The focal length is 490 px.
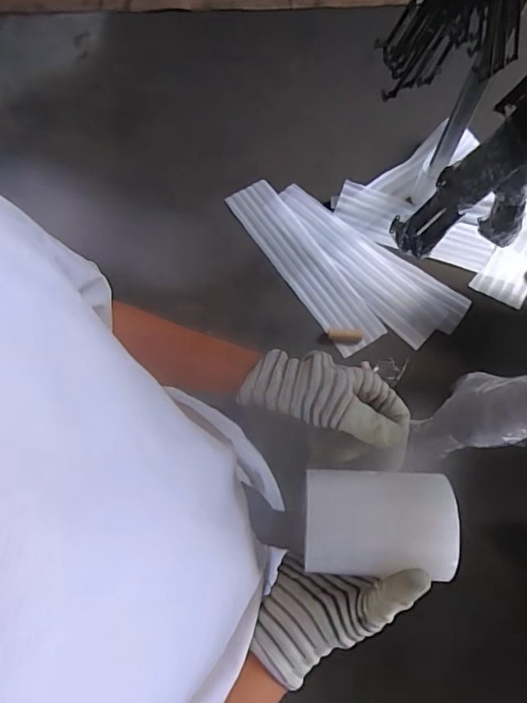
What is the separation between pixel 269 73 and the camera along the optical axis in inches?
74.32

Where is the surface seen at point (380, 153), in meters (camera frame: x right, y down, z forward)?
(0.431, -0.728, 1.820)

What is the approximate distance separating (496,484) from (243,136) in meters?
1.50

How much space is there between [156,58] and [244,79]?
0.33 m

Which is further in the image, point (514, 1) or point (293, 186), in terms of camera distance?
point (293, 186)

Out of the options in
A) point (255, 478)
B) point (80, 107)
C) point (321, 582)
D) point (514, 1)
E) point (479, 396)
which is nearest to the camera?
point (321, 582)

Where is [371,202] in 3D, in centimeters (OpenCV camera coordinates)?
(35.5, -48.7, 162.0)

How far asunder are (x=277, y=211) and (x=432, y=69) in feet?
2.35

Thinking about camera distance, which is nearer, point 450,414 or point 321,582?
point 321,582

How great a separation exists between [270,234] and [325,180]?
411 millimetres

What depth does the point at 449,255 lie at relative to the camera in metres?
1.61

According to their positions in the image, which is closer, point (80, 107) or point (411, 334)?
point (411, 334)

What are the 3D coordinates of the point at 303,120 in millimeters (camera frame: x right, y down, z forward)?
(152, -877, 1879)

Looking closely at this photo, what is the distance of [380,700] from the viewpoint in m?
1.10

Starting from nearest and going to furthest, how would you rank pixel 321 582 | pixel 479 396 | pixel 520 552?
pixel 321 582
pixel 479 396
pixel 520 552

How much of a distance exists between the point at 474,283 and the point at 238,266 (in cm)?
76.6

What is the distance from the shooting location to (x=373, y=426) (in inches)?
14.36

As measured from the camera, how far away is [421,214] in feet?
2.73

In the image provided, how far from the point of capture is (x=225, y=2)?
2018mm

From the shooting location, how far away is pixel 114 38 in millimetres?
1839

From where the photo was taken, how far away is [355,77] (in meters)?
1.86

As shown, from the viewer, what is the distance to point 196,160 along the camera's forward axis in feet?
6.32

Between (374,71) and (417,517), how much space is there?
6.319ft
